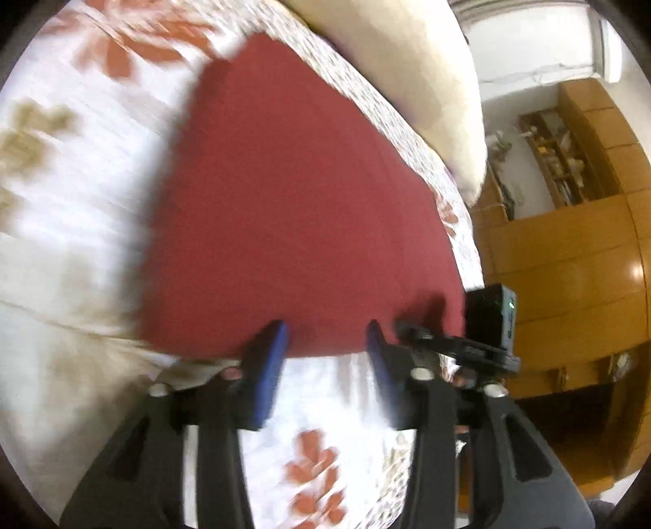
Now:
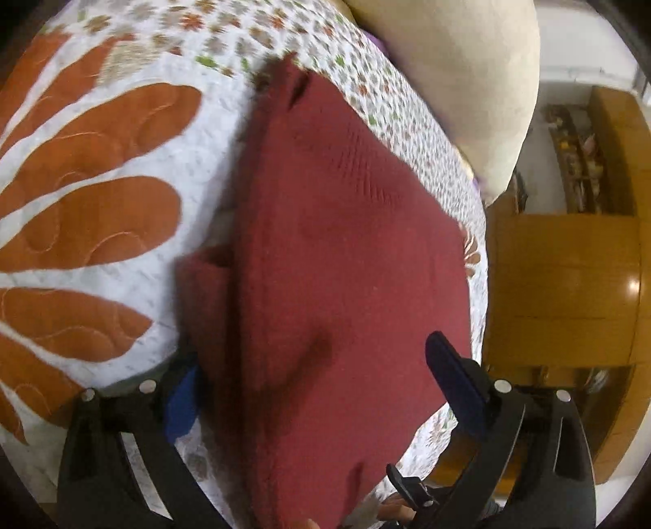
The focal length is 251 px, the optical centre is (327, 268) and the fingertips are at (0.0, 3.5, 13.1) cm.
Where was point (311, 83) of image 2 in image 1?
[274, 43]
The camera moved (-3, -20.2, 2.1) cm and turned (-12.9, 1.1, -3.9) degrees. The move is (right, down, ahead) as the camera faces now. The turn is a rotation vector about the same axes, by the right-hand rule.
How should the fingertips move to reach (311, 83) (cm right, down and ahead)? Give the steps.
In image 1: (274, 43)
Lens distortion: too large to triangulate
Estimated depth ~ 11.6 cm
Right of the camera ~ -0.9 cm
Down from the camera ~ -10.7 cm
Offset = (right, down, depth) - fingertips = (-0.9, -10.7, 11.6) - (0.0, 3.5, 13.1) = (-0.9, -14.2, -1.5) cm
Between the fingers? no
